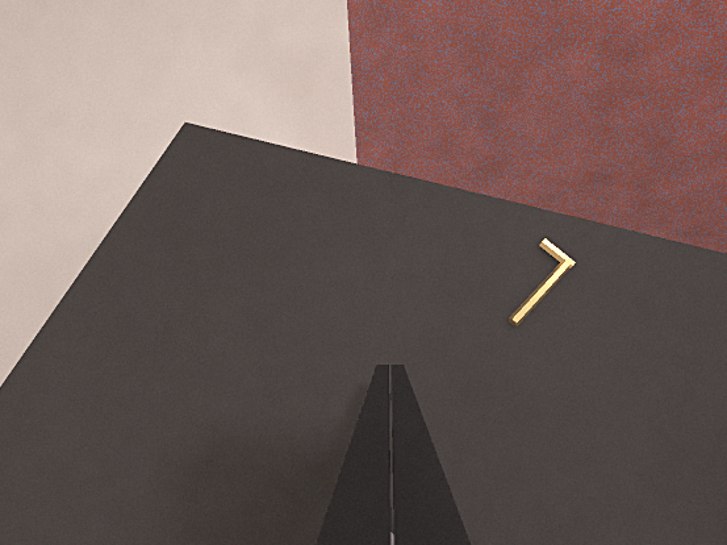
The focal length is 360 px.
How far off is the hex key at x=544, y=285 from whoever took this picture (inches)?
The z-distance from the camera to the hex key at x=544, y=285 is 7.0 inches.
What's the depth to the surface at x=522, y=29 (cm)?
The range from the camera to the surface at x=522, y=29 is 42.3 centimetres.
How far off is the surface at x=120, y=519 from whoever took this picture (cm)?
The camera sees the surface at x=120, y=519 at a depth of 15.1 centimetres.
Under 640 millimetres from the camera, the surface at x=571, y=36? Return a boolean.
true
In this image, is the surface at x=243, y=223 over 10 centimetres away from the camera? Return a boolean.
true
